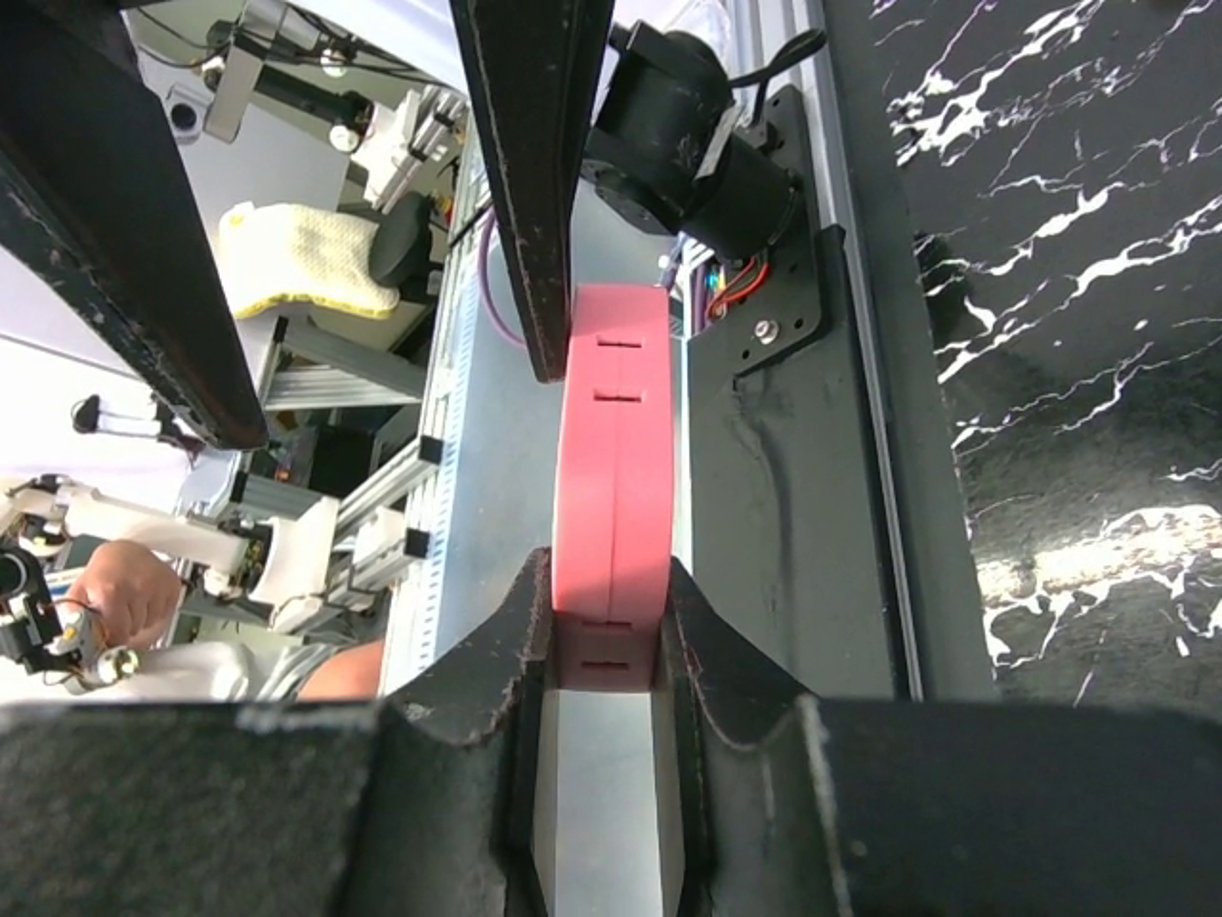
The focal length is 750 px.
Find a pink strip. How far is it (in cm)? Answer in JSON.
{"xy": [617, 421], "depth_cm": 10.9}
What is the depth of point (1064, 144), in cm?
33.0
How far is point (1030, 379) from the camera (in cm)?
31.3
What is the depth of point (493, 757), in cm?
4.8
